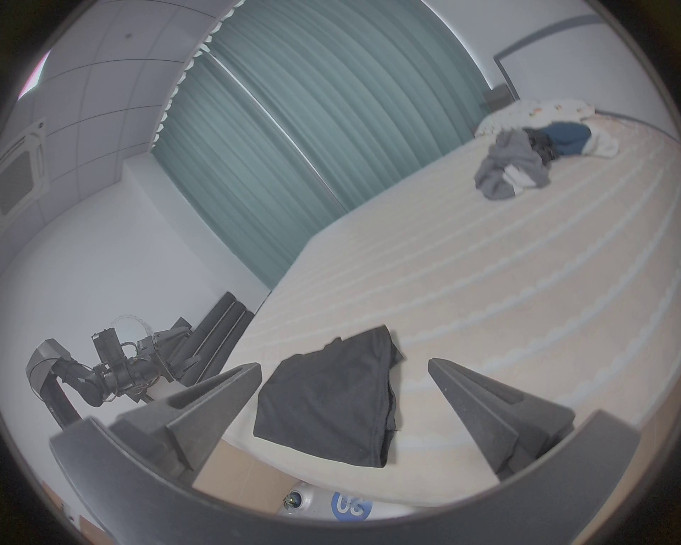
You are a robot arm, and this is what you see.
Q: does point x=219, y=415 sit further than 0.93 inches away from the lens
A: Yes.
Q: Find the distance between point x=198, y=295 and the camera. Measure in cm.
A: 206 centimetres.
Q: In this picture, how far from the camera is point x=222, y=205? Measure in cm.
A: 195 centimetres.
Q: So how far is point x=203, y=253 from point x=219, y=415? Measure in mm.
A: 2602 millimetres.
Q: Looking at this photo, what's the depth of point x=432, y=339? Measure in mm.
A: 250 millimetres.
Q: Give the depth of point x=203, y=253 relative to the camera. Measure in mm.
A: 2000 millimetres.
